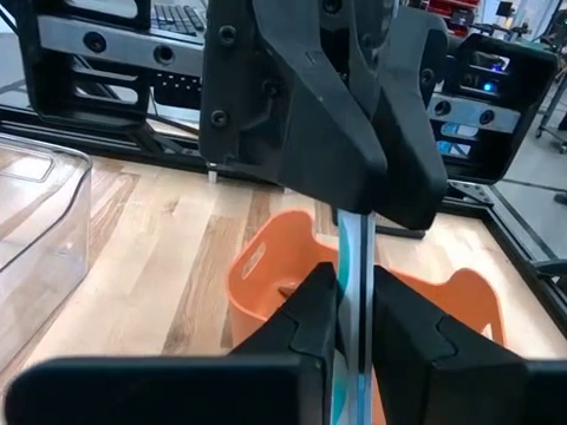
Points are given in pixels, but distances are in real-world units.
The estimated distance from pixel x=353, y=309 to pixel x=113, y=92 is 11.9 centimeters.
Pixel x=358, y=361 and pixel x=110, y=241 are 37.6 centimeters apart.
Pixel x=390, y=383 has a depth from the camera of 7.7 centimeters.
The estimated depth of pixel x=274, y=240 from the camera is 35.2 centimeters.
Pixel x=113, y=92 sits 14.7 centimeters from the camera.
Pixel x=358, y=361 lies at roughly 8.7 centimeters from the camera.
